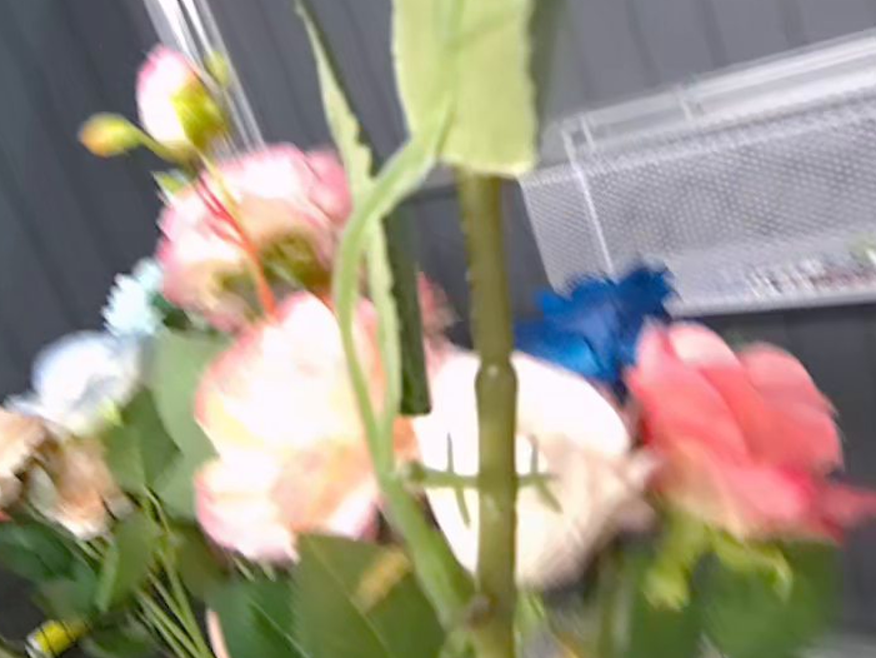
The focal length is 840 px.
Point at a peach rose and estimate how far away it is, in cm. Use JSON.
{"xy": [281, 190], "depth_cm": 27.8}
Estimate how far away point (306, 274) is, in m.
0.283
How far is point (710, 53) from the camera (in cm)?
62.2
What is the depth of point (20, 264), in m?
0.757
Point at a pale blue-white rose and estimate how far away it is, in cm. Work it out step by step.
Pixel: (89, 368)
Edges: (38, 354), (129, 399)
Size in the image = sqrt((129 - 38)**2 + (399 - 354)**2) = 102 px
Real size ~ 5.6 cm
Distance from the camera = focal length * real size / size in the image = 840 * 5.6 / 102 = 46.1 cm
